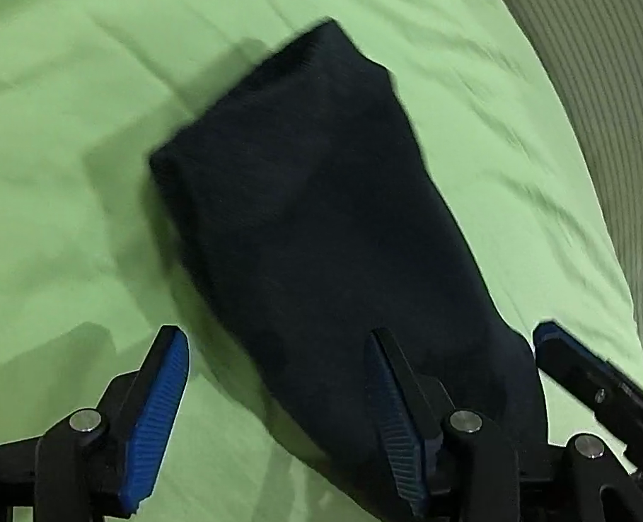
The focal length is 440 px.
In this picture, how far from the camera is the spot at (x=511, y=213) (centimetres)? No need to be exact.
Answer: 33 cm
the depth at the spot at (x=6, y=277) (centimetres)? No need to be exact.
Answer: 12 cm
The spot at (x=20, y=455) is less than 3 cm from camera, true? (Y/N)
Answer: N
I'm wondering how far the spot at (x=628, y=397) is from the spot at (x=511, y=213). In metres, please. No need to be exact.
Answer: 0.19 m
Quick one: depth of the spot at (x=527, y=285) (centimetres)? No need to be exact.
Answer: 33 cm
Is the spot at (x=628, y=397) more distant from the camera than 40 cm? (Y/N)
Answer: N
